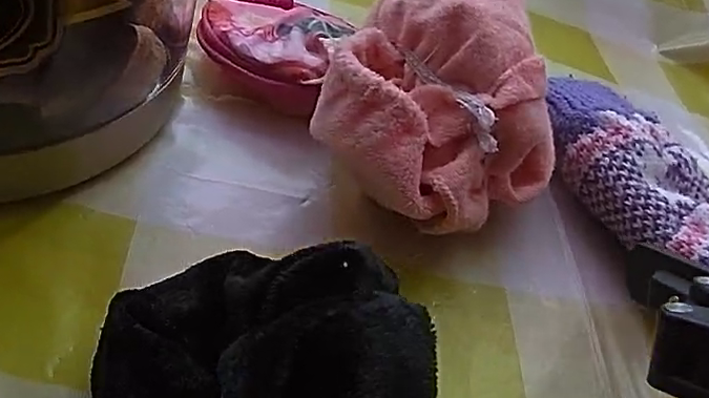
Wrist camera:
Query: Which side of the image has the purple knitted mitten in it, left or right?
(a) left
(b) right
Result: (b) right
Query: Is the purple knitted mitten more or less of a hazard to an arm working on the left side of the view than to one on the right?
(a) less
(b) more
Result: (a) less
